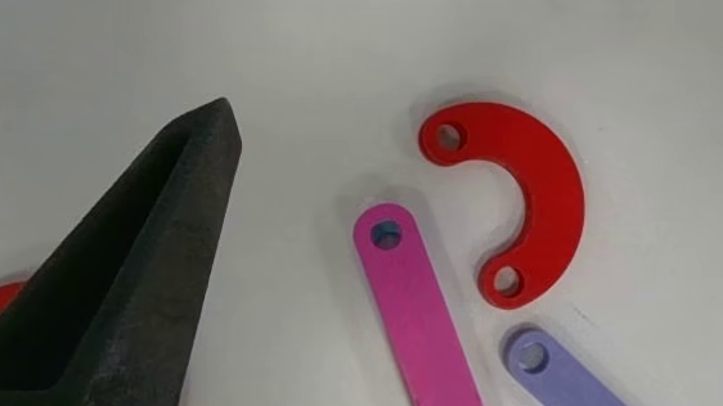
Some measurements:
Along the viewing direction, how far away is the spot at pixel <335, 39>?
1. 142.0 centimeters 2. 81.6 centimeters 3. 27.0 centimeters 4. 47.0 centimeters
3
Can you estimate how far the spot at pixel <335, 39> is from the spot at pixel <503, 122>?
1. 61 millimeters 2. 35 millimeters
1
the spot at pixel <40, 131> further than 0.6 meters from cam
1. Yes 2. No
2
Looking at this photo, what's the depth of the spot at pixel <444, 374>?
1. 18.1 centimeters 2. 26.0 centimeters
2
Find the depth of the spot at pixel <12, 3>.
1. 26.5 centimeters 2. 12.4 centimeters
1
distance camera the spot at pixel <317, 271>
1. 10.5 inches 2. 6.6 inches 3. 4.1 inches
1
